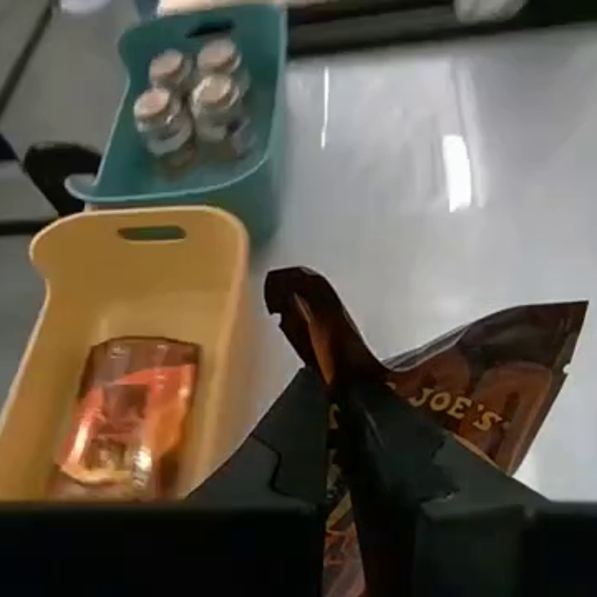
If someone accidentally deleted half the image and the part of the yellow plastic bin at pixel (141,282) vanished, which half went, right or left?
[1] right
[2] left
[2] left
Would nudging the camera leftward bring the yellow plastic bin at pixel (141,282) closer to the middle of the view?
[1] no
[2] yes
[2] yes
